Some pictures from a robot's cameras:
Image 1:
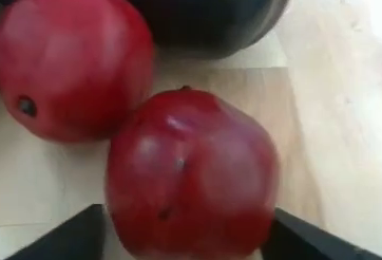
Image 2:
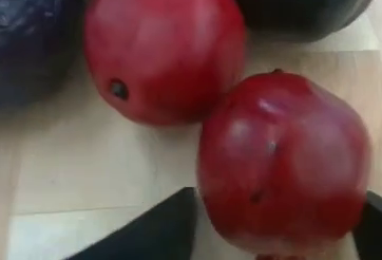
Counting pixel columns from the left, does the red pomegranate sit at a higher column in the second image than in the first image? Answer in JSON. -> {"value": "yes"}
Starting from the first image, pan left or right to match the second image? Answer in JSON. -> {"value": "left"}
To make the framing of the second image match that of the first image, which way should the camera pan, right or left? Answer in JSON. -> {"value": "right"}
